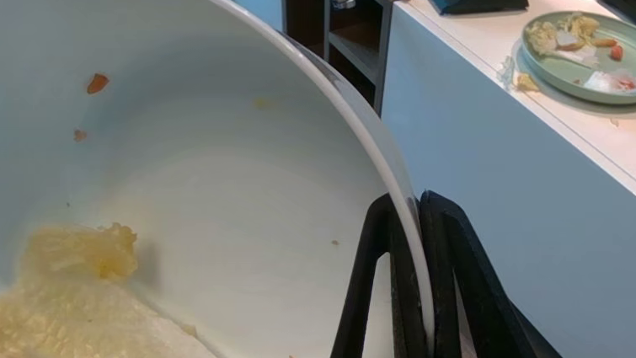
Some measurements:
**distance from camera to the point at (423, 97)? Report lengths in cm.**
Around 82.6cm.

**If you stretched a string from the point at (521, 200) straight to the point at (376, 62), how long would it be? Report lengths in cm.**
Roughly 38.7cm in a straight line.

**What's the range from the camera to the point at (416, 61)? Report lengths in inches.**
Its depth is about 31.8in.

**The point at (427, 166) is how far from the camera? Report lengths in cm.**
Somewhere near 87.7cm.

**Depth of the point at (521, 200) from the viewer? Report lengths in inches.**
About 27.3in from the camera.

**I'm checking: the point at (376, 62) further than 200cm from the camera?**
no

